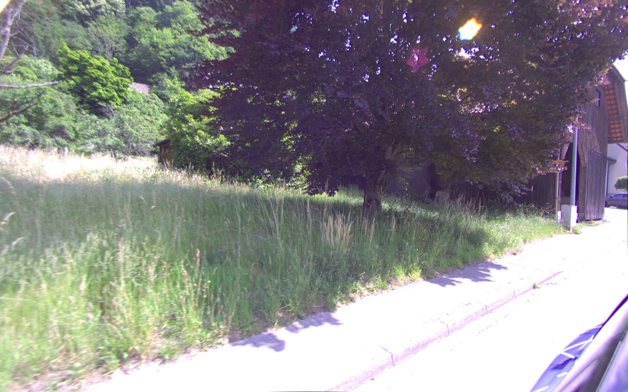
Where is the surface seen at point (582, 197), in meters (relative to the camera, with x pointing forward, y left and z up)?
(15.95, -13.41, -0.26)

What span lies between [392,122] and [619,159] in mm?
57275

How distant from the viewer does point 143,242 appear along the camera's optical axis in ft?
13.1

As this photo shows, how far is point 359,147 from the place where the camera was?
782 cm

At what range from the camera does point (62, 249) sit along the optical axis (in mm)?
3220

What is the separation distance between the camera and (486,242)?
7132mm

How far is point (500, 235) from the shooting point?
8.22 metres

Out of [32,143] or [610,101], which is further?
[32,143]

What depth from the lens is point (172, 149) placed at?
16.8m

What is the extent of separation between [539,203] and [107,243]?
626 inches

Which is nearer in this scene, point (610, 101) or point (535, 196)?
point (535, 196)

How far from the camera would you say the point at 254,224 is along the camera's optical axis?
18.6 feet

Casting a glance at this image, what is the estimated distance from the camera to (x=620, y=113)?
59.4 ft

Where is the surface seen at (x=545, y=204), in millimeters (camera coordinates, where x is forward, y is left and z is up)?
(13726, -9951, -495)

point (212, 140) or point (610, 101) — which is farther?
point (610, 101)

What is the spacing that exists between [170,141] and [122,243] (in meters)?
14.0

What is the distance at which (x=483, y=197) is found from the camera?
15763mm

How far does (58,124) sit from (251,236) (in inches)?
1131

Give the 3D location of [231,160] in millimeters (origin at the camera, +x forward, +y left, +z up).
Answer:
(6548, 1588, 615)

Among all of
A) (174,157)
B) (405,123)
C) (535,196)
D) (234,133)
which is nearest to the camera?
(234,133)

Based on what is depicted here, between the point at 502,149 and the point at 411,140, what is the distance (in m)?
2.43

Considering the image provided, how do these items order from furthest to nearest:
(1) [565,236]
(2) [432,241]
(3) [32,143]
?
(3) [32,143], (1) [565,236], (2) [432,241]

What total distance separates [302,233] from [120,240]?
2.83 metres
